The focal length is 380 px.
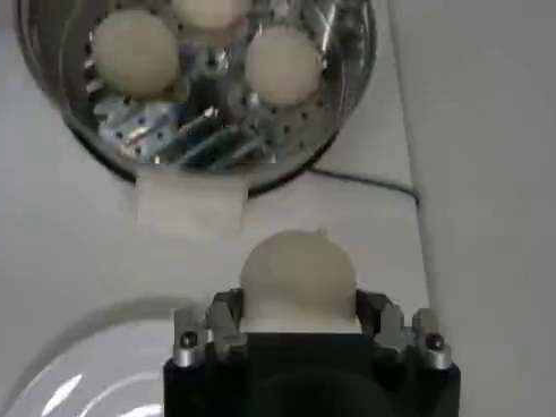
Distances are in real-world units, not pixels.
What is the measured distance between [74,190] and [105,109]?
0.171 meters

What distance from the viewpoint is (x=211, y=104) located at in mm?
371

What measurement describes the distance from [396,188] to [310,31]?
0.843ft

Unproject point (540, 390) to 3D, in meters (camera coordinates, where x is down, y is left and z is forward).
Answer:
(0.166, -0.241, 0.334)

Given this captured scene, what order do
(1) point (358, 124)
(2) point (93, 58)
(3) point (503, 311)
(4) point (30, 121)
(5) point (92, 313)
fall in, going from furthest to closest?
1. (1) point (358, 124)
2. (4) point (30, 121)
3. (5) point (92, 313)
4. (3) point (503, 311)
5. (2) point (93, 58)

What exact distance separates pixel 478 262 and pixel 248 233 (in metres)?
0.278

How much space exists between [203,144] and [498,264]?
1.073ft

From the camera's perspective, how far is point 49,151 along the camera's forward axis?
1.580ft

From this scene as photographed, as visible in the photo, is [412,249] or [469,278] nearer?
[469,278]

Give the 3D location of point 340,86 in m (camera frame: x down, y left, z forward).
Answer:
(-0.126, -0.065, 0.392)

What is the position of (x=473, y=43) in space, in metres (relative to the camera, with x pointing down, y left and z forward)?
(-0.190, -0.226, 0.430)

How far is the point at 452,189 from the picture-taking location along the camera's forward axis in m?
0.471

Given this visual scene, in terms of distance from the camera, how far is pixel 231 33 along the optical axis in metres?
0.394

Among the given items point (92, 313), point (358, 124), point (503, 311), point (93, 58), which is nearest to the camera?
point (93, 58)

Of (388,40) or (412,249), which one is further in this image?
(388,40)

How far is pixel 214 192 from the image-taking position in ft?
0.961

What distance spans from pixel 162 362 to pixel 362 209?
32.6cm

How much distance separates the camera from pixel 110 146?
0.277m

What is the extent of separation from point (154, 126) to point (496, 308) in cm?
39.6

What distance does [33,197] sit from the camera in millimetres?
462

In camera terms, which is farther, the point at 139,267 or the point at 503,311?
the point at 139,267

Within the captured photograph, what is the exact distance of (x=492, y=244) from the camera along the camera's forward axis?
1.311 ft

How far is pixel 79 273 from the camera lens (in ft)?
1.466
